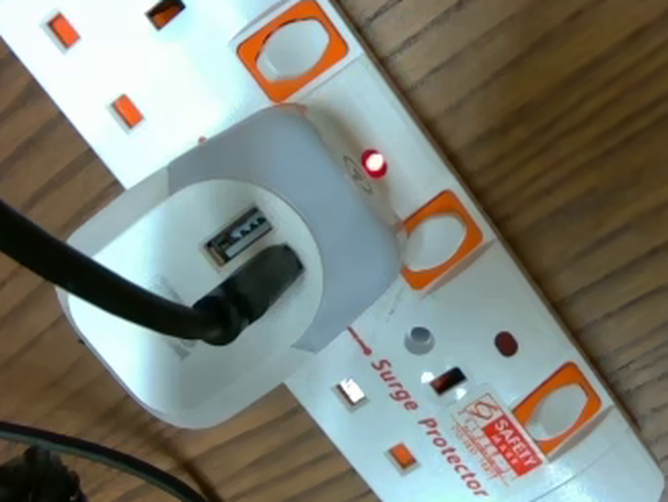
Between pixel (280, 48) and pixel (62, 317), the one more in the foreground is pixel (280, 48).
Pixel (303, 346) lies at roughly 13 cm from the camera.
From the viewpoint, pixel (523, 328) is farther than pixel (149, 245) by approximately 3 cm.
Pixel (574, 402) has a depth from the camera of 16 cm.
The Euclidean distance from pixel (280, 48) to pixel (149, 245) measures 5 cm.
The estimated depth of pixel (414, 19) from the camera is 17 cm.
The straight-line distance between pixel (574, 402) and pixel (414, 19) is 10 cm.
